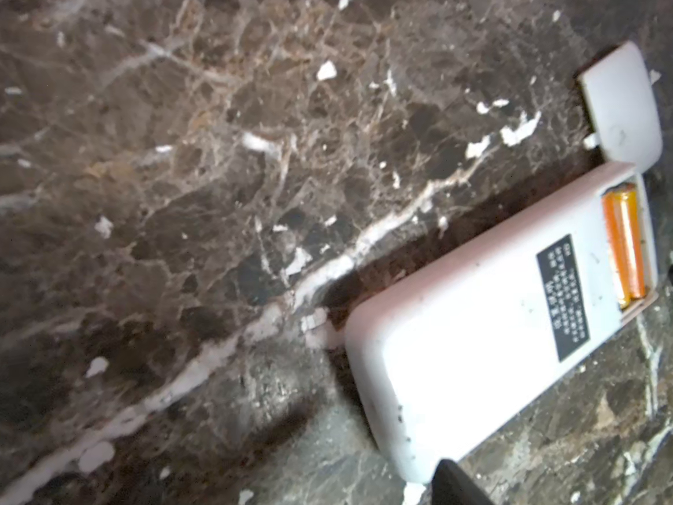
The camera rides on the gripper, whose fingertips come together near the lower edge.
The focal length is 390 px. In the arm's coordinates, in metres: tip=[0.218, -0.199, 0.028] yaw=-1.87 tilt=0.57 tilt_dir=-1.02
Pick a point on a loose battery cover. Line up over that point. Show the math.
Loose battery cover: at (621, 103)
Spot straight below the gripper: (263, 446)
Error right in the picture ≈ 0.147 m
Error up in the picture ≈ 0.105 m
Picture right, in the arm's axes = (cos(yaw), sin(yaw)) = (cos(-1.87), sin(-1.87)) = (-0.295, -0.956)
Picture up, in the arm's axes = (-sin(yaw), cos(yaw)) = (0.956, -0.295)
Move = error right * picture right + error up * picture up = 0.147 * (-0.295, -0.956) + 0.105 * (0.956, -0.295) = (0.057, -0.172) m
Target = tip + move = (0.218, -0.199) + (0.057, -0.172) = (0.275, -0.371) m
Distance to move = sqrt(0.057^2 + (-0.172)^2) = 0.181 m
Lined up before the move (within 0.02 m)? 0.181 >= 0.02, so no
